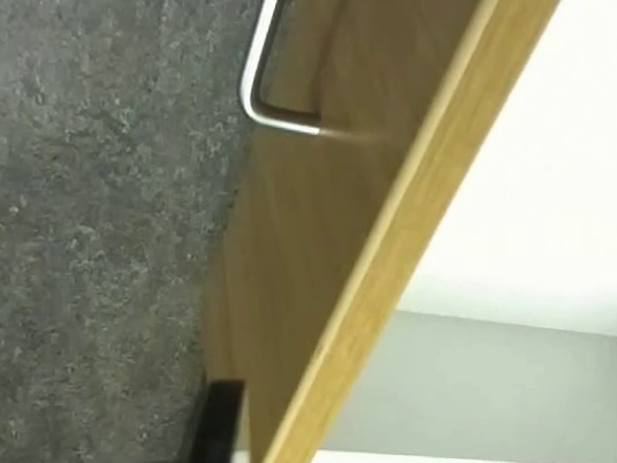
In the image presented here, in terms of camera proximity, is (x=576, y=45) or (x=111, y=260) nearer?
(x=576, y=45)

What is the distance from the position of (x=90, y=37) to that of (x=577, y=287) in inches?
30.92

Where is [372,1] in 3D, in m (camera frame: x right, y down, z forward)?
(0.020, -0.071, 0.269)

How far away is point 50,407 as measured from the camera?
4.992ft

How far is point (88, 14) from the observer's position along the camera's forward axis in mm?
1050

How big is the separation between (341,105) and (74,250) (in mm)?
1070

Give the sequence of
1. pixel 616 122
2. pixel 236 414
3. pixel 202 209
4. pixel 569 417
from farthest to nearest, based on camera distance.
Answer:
pixel 202 209 → pixel 569 417 → pixel 616 122 → pixel 236 414

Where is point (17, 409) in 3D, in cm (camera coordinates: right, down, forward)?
(-52.7, 32.3, 151.2)

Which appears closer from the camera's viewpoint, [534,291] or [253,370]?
[253,370]

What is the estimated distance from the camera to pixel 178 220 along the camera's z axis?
128.3 centimetres

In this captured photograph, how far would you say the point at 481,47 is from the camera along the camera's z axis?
0.687 ft

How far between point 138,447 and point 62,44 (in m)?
0.89

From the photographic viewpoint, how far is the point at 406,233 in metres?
0.25

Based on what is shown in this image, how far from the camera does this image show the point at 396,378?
41.6 centimetres

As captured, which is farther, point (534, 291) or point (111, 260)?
point (111, 260)

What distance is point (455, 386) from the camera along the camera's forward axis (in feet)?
1.39

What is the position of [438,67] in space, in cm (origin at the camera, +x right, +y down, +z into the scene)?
(3.3, -4.2, 22.1)

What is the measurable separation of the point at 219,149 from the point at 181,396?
1.859ft

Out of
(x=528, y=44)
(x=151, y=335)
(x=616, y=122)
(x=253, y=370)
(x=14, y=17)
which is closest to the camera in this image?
(x=528, y=44)

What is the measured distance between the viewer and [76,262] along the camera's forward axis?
4.273 ft

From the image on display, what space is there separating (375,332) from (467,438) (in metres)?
0.15

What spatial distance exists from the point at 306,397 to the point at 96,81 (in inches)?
35.26

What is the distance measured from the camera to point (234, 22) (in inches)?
42.72
